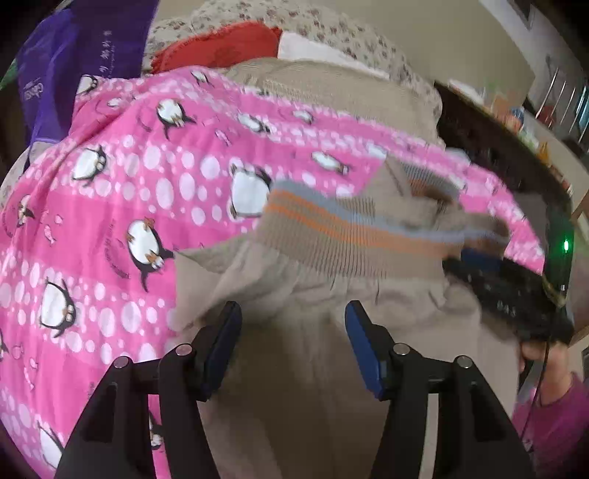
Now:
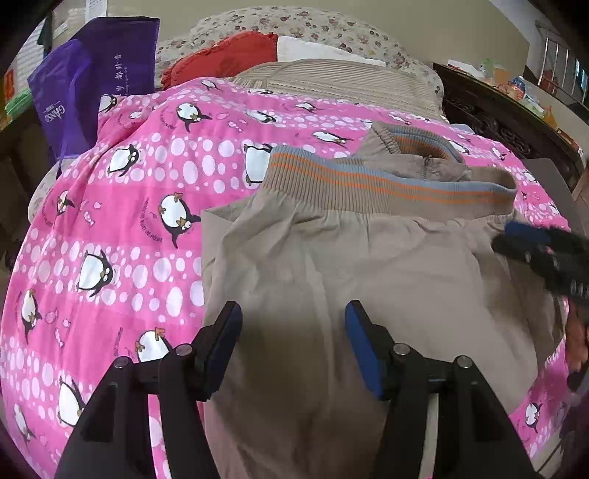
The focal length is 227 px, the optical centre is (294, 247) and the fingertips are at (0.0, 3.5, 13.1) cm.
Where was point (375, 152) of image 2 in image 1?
[386, 194]
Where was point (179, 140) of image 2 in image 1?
[155, 148]
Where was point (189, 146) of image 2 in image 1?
[165, 159]
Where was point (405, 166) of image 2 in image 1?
[415, 214]
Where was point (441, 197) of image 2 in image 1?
[448, 253]
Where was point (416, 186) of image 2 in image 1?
[426, 240]
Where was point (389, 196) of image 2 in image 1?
[401, 256]
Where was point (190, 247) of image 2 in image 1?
[163, 294]
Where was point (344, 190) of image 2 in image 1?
[355, 249]
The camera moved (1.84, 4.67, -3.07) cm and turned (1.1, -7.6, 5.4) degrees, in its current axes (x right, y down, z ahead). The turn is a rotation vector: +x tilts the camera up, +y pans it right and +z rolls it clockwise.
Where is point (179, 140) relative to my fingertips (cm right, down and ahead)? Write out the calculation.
Same point in image 1: (155, 148)
Lens distortion: too large to triangulate
Depth by eye ≈ 21.7 cm
Right of the camera ≈ -13.3 cm
Down from the camera ≈ -12.4 cm
From the fingertips = (right, down, depth) - fingertips = (-13.3, -12.4, 21.7) - (0.0, 3.5, 13.1) = (-13.3, -15.9, 8.6) cm
Between the fingers? no
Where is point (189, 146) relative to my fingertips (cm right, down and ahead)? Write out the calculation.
Same point in image 1: (165, 159)
Lens distortion: too large to triangulate
Depth by eye ≈ 21.8 cm
Right of the camera ≈ -11.9 cm
Down from the camera ≈ -11.3 cm
From the fingertips = (right, down, depth) - fingertips = (-11.9, -11.3, 21.8) - (0.0, 3.5, 13.1) = (-11.9, -14.8, 8.7) cm
Between the fingers? no
